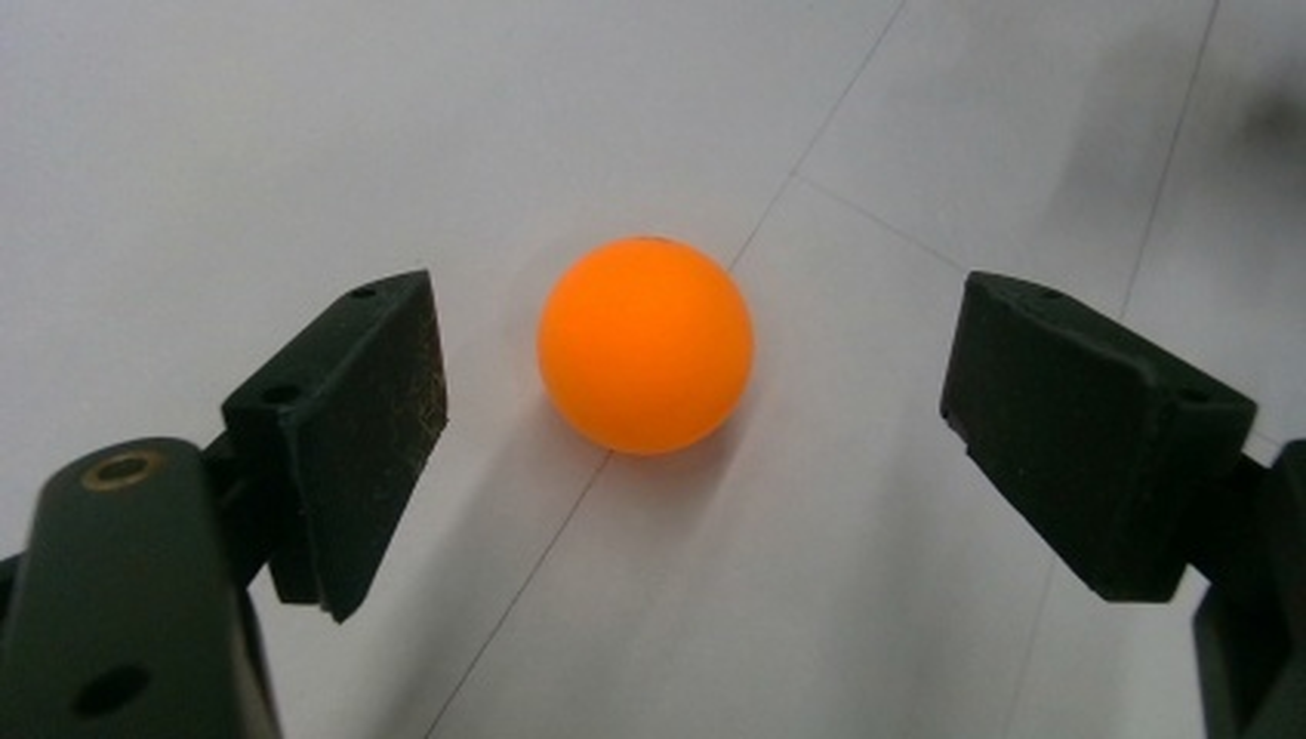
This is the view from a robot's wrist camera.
Operator: Is the ball at (x=645, y=346) small enough across to fit a 60 mm opening? Return JSON.
Robot: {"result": true}
Operator: What is the distance between the camera and the ball at (x=645, y=346) (millimetres)? Roughly is fine. Return JSON.
Robot: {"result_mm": 107}
